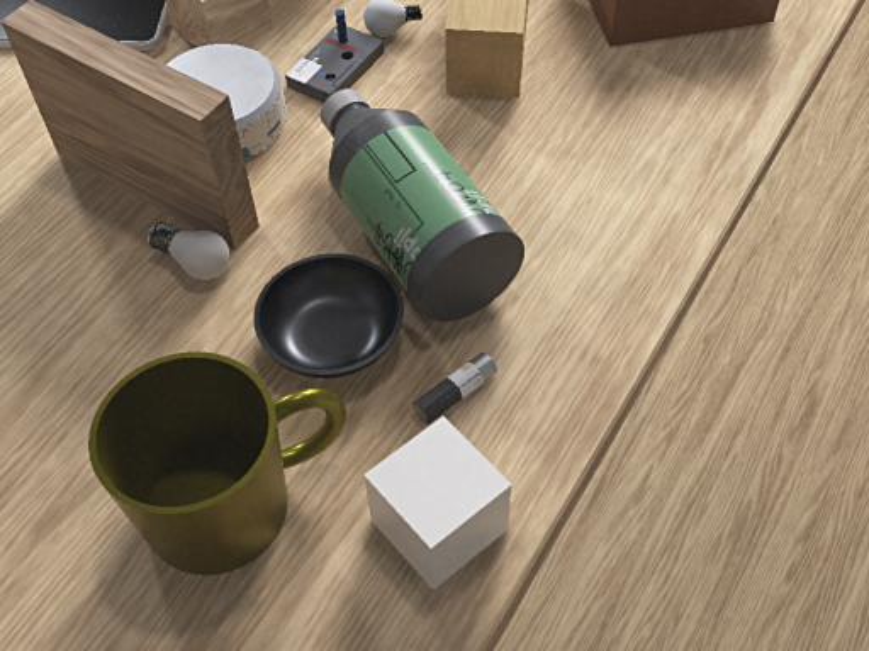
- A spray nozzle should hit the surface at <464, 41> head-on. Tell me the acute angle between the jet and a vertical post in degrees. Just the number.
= 90
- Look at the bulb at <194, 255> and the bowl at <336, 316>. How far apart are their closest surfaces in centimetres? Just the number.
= 3.6
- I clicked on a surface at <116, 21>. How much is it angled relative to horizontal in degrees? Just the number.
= 0
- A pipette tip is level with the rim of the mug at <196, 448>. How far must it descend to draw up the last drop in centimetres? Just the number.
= 7.7
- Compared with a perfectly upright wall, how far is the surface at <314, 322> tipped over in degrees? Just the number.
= 90
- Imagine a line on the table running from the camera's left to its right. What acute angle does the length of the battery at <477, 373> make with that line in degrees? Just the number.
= 41
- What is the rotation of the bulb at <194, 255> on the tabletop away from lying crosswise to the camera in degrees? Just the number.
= 28
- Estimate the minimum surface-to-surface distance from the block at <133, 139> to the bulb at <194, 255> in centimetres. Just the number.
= 0.6
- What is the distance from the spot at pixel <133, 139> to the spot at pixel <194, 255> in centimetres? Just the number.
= 7.8
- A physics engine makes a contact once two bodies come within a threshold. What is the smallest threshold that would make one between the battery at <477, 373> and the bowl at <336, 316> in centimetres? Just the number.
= 3.0
